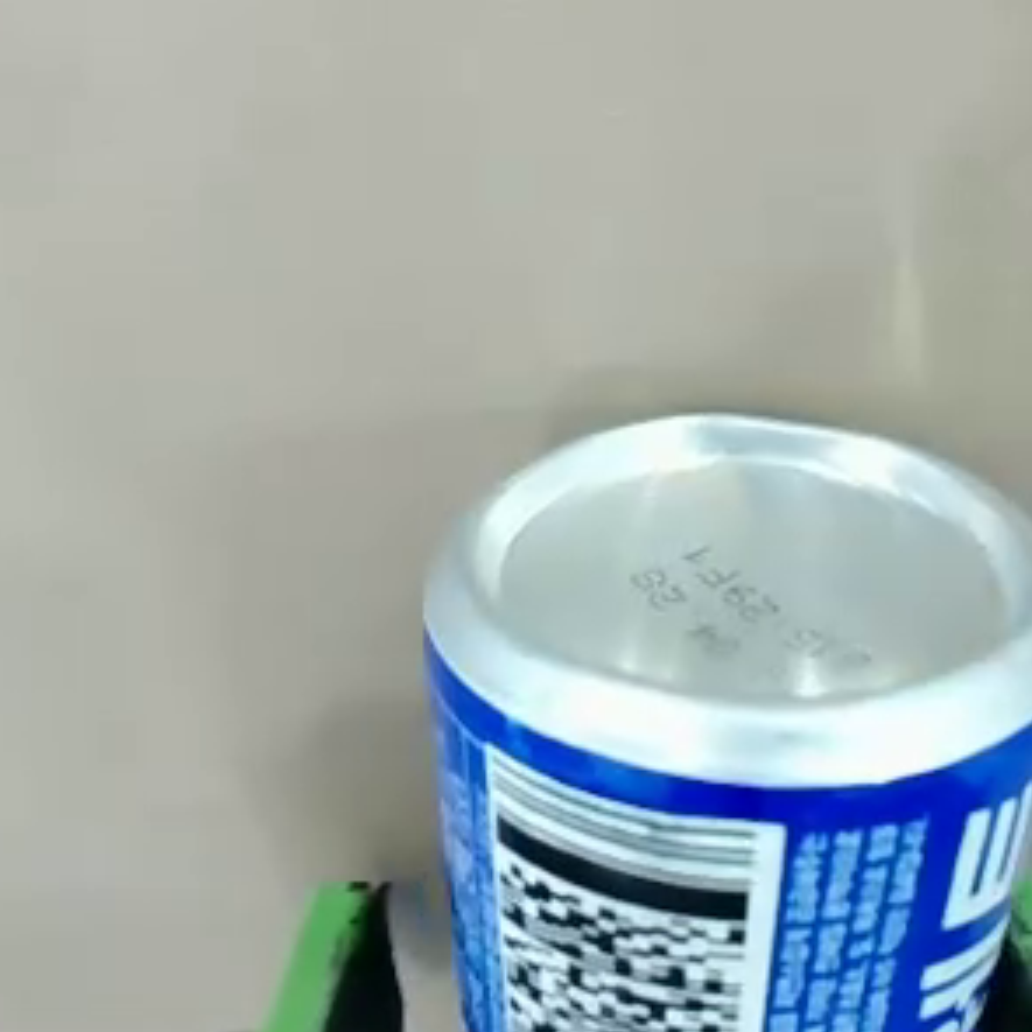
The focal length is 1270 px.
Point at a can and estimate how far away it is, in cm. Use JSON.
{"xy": [753, 659], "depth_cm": 9.3}
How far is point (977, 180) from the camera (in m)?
0.104
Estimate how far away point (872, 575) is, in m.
0.096
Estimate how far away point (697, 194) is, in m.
0.107
